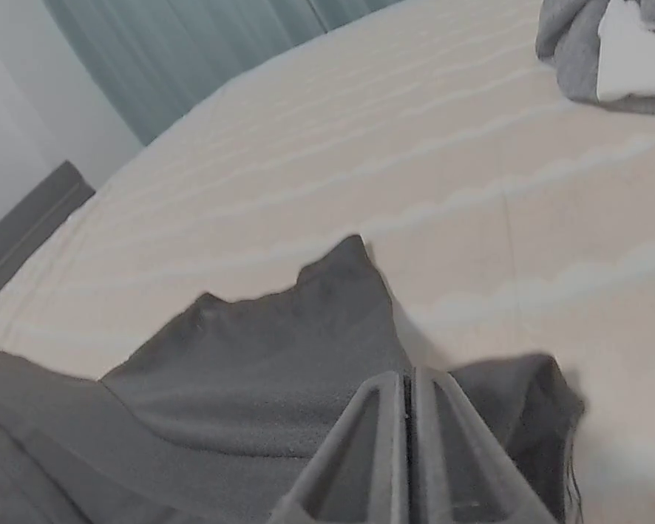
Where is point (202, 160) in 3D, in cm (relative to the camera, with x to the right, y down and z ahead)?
(-22.2, -17.1, 65.3)

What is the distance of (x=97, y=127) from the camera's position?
2.193 metres

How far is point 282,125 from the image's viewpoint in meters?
0.545

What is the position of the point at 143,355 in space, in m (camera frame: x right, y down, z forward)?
(-0.132, 0.070, 0.272)

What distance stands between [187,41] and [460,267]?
1.991 meters

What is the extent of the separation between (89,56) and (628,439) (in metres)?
2.704

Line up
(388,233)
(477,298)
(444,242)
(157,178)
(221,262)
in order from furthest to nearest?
1. (157,178)
2. (221,262)
3. (388,233)
4. (444,242)
5. (477,298)

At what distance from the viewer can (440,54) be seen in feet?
1.404

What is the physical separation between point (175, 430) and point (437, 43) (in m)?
0.533

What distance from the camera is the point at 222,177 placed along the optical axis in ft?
1.715

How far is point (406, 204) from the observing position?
0.247 metres

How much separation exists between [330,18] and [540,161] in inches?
59.04

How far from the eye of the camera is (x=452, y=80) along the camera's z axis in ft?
1.142

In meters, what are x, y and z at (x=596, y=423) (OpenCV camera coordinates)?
(0.086, 0.059, 0.107)

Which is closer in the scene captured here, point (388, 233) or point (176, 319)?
point (388, 233)

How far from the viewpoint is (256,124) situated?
0.632 m

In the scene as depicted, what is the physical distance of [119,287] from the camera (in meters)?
0.442

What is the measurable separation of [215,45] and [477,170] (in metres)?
1.831

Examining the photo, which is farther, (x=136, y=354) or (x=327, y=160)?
(x=327, y=160)

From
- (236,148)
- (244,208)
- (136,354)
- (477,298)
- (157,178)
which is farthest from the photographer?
(157,178)

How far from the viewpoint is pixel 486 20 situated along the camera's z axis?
439 millimetres

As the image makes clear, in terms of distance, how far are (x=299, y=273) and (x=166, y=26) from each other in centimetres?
197.7

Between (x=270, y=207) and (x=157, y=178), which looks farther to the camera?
(x=157, y=178)
